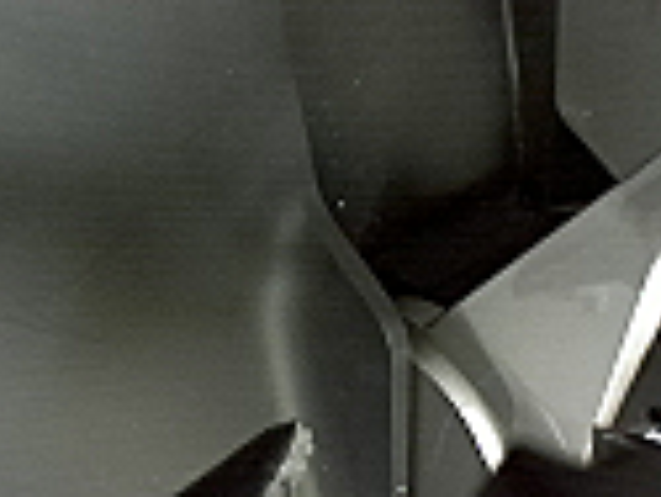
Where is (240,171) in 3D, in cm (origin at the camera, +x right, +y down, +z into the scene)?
(-3.3, -2.9, 18.1)

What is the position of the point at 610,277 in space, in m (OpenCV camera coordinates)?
(0.094, 0.010, 0.153)

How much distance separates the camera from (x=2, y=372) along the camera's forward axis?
149mm

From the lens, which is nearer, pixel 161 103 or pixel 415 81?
pixel 161 103

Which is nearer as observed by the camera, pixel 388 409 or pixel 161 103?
pixel 161 103

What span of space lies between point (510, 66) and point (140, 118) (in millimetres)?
242

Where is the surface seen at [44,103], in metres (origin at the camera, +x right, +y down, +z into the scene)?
(-0.082, -0.042, 0.142)

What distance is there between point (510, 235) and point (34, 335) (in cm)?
22.7

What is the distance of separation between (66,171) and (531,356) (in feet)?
0.569

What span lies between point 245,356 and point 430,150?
0.524 feet

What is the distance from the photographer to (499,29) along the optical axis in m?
0.295

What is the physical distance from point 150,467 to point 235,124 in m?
0.135

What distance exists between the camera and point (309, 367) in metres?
0.207

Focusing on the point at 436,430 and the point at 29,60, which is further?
the point at 436,430

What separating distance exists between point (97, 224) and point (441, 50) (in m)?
0.208

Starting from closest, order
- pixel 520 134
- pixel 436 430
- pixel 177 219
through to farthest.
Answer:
pixel 177 219, pixel 436 430, pixel 520 134

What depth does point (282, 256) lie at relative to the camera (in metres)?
0.195

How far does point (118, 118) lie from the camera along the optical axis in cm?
15.4

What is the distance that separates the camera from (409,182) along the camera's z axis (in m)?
0.271

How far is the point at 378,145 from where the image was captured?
0.831 ft

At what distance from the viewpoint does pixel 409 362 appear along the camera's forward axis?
0.663ft

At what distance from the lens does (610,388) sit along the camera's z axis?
162 millimetres

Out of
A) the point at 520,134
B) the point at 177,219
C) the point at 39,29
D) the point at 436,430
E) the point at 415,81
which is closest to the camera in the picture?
the point at 39,29
